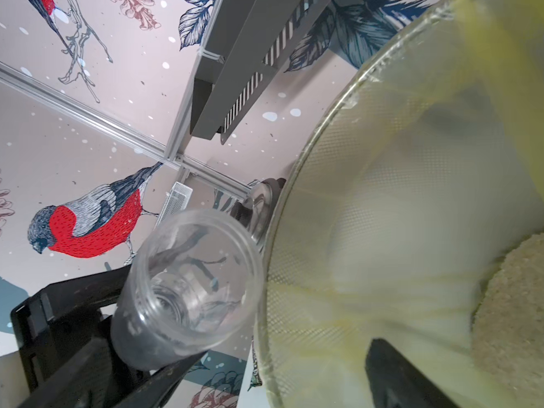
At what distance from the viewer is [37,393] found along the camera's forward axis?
0.06 m

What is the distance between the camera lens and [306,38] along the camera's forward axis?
45.8 cm

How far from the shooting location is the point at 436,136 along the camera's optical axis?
0.858 feet

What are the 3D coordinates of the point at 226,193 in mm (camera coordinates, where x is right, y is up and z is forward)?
(-160, 35, 935)

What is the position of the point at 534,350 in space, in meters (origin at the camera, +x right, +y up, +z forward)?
(0.230, -0.121, 0.283)

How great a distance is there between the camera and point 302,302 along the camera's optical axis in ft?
0.81

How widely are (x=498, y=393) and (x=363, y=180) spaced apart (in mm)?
222

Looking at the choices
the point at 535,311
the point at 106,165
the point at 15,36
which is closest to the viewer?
the point at 535,311

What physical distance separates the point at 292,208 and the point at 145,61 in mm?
507

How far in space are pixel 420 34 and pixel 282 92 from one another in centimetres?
38.6

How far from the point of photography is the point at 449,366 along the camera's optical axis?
1.009 feet

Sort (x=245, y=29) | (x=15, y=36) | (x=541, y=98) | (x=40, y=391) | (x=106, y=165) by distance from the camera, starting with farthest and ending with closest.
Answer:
(x=106, y=165) → (x=15, y=36) → (x=245, y=29) → (x=541, y=98) → (x=40, y=391)

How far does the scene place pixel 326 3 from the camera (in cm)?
24.6

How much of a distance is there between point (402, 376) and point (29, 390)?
7.70 inches

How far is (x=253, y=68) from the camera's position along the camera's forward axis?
0.31 meters

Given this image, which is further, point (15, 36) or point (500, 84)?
point (15, 36)

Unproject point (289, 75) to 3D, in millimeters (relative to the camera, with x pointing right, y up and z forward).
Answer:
(29, 228, 528)

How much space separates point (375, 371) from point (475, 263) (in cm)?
31.4

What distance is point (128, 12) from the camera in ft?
1.56

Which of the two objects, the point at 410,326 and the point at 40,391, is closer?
the point at 40,391

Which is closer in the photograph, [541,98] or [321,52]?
[541,98]

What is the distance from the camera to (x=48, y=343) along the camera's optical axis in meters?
0.15

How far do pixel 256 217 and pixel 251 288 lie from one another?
477 mm
